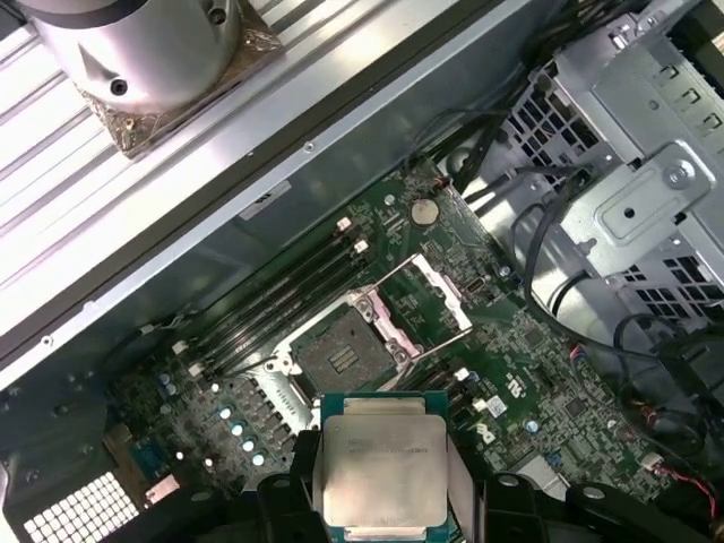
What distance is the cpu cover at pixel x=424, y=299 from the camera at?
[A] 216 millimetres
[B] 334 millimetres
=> [B] 334 millimetres
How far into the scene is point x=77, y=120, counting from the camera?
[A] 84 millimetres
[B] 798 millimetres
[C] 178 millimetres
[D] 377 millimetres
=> [D] 377 millimetres
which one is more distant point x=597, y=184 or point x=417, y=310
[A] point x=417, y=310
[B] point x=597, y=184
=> [A] point x=417, y=310
